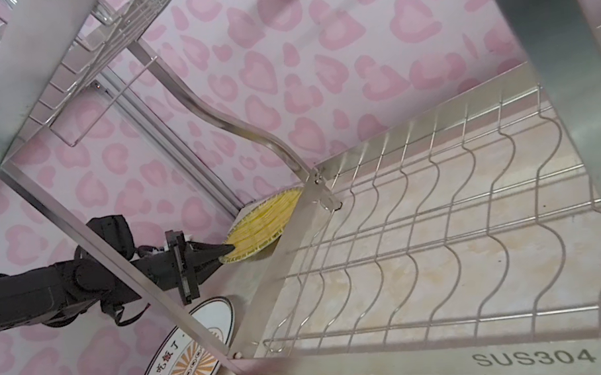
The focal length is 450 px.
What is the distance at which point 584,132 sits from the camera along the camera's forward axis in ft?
0.535

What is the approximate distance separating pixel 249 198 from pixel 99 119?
1.104ft

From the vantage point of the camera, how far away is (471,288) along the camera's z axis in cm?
38.4

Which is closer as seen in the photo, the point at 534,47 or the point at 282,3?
the point at 534,47

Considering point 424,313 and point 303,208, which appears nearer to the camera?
point 424,313

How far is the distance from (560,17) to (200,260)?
0.603 meters

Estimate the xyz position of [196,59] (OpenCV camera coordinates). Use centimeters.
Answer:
(-18.0, -20.5, 77.1)

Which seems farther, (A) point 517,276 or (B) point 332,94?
(B) point 332,94

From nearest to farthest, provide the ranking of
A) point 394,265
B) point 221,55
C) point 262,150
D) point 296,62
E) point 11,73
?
1. point 11,73
2. point 394,265
3. point 296,62
4. point 221,55
5. point 262,150

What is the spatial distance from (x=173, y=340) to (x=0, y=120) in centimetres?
48.4

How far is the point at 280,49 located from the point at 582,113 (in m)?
0.568

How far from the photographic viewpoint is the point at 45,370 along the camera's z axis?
70.2cm

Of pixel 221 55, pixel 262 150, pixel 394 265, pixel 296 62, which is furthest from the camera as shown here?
pixel 262 150

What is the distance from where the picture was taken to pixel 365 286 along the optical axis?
485mm

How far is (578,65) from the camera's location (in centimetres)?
15.0

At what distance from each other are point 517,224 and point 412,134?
0.604 ft

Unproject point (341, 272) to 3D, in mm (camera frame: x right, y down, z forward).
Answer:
(49, 98, 535)

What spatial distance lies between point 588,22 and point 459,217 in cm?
32.9

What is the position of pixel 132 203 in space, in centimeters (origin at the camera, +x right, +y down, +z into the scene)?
(-33.3, 3.1, 87.0)

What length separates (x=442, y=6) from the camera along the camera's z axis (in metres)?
0.550

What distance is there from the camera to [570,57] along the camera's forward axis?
0.149 m

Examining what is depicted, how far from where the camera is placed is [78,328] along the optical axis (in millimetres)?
751

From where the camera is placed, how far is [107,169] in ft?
2.799
